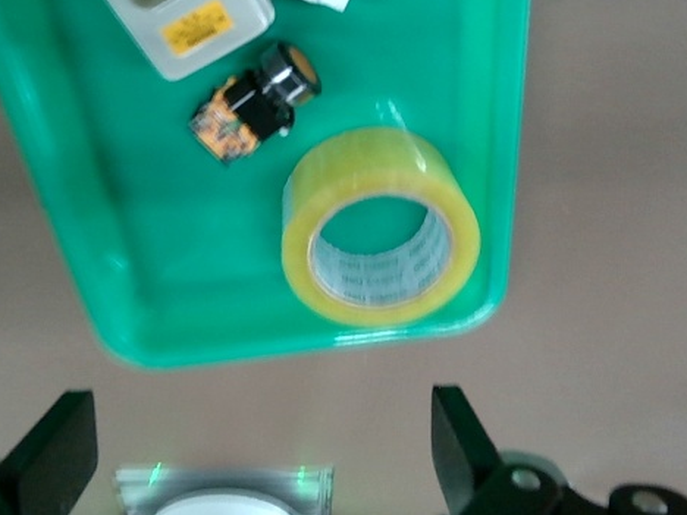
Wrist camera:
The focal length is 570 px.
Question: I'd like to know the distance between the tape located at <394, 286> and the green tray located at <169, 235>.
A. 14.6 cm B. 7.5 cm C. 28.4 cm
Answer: A.

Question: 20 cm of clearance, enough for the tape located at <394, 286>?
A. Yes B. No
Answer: A.

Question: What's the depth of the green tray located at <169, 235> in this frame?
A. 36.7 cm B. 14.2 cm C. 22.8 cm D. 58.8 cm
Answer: A.

